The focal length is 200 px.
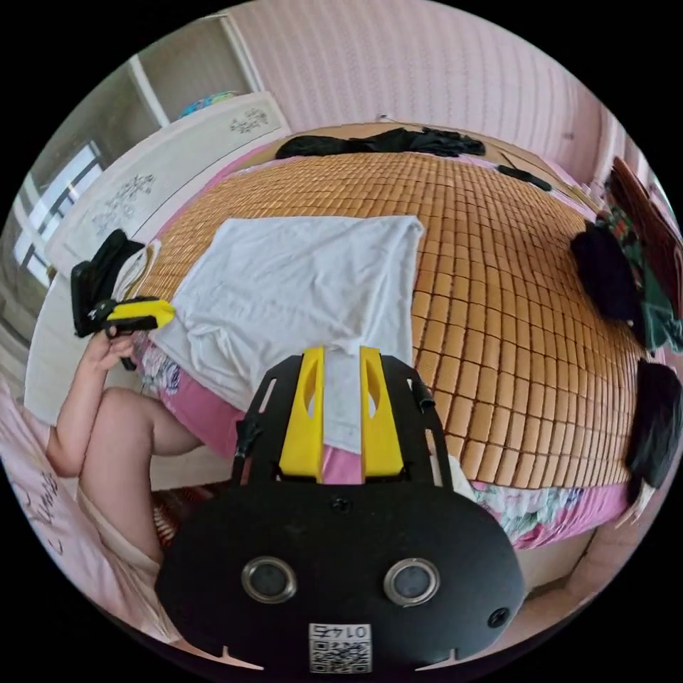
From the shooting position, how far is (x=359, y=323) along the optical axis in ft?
0.783

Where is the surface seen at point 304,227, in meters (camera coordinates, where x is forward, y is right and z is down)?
(0.351, -0.078, -0.244)

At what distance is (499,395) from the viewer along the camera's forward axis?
0.584ft

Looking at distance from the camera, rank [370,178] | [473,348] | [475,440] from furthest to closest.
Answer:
[370,178], [473,348], [475,440]

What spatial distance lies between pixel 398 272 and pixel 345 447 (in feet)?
0.768

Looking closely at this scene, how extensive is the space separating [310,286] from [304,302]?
0.095 feet

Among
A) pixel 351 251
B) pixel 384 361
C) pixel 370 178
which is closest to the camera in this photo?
pixel 384 361

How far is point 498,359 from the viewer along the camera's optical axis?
7.59 inches

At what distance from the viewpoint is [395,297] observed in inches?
9.71

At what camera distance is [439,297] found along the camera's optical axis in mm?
239

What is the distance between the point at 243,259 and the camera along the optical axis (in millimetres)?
343

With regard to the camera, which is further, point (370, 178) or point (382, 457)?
point (370, 178)

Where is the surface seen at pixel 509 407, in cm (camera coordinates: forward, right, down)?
(17.0, 18.4, 6.4)

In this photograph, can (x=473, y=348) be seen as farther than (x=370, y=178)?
No

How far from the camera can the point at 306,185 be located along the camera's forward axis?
45.9 centimetres

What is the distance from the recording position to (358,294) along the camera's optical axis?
0.835 ft

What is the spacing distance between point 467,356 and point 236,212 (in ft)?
2.254

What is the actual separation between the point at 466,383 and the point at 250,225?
52.6cm

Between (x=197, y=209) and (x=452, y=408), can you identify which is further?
(x=197, y=209)

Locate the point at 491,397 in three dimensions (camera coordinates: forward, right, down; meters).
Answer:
(0.179, 0.163, 0.052)

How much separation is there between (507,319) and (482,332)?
51 millimetres

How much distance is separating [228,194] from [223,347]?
0.782 meters

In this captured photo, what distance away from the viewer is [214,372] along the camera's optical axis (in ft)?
0.847
